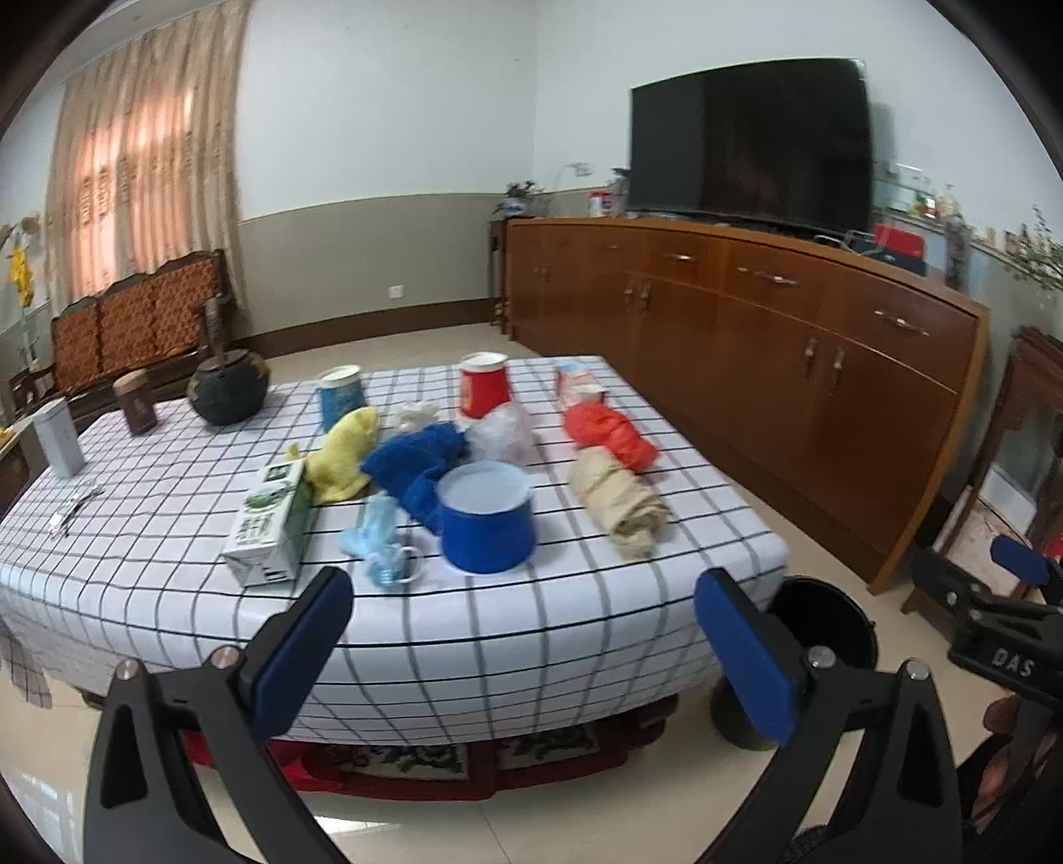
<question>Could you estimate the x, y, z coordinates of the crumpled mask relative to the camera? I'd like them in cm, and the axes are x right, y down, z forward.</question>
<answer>-9.8, 6.4, 27.5</answer>
